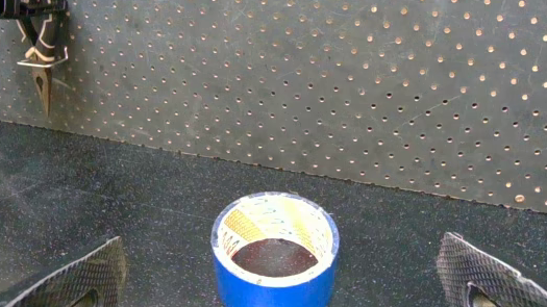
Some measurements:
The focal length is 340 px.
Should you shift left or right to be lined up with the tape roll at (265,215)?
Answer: Left.
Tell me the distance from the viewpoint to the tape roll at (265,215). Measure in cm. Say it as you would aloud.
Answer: Twenty-eight centimetres.
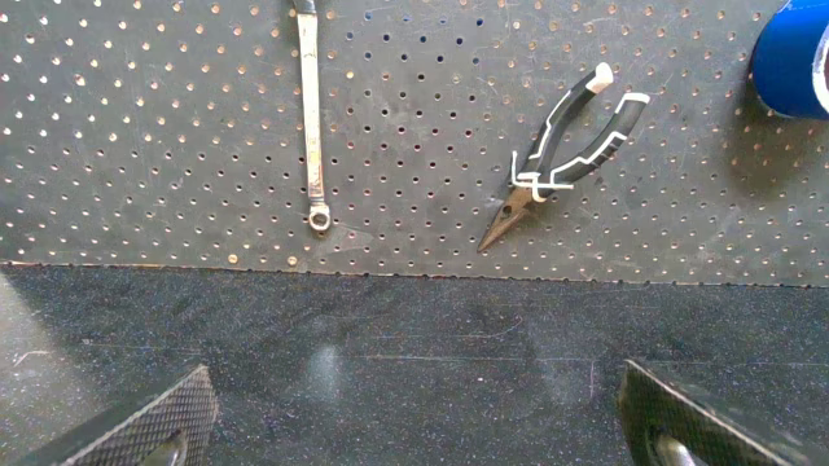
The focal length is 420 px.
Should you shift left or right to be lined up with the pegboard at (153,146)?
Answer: Left.
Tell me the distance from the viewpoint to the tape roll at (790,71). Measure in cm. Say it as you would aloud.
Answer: Twenty-eight centimetres.
